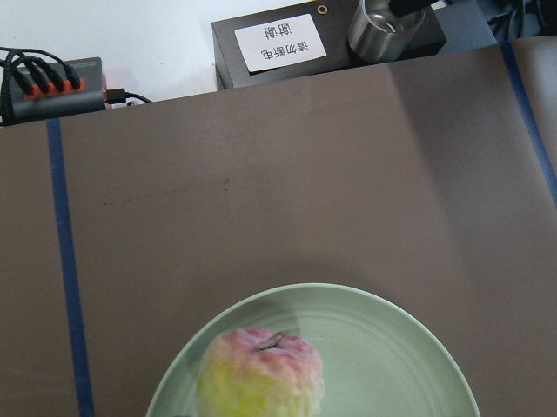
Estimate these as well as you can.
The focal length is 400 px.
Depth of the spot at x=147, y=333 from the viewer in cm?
29.1 cm
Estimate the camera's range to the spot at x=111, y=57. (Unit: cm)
44.9 cm
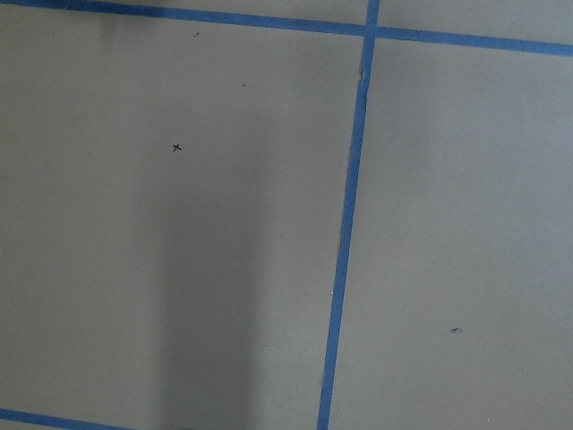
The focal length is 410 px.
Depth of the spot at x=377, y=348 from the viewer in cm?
38.1 cm
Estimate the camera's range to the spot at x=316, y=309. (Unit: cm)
38.3 cm
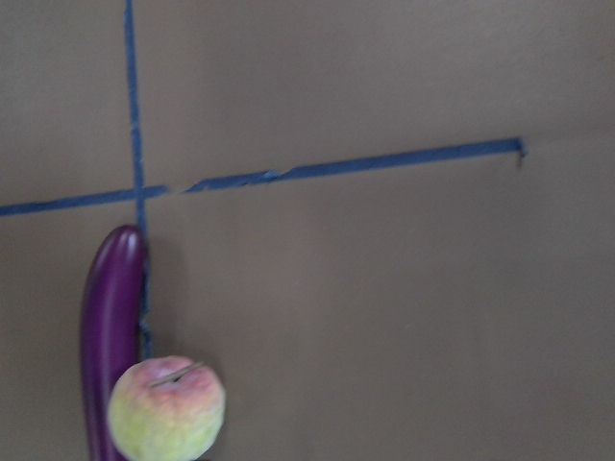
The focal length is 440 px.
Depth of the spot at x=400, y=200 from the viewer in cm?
33.2 cm
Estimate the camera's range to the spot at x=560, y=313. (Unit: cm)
30.1 cm
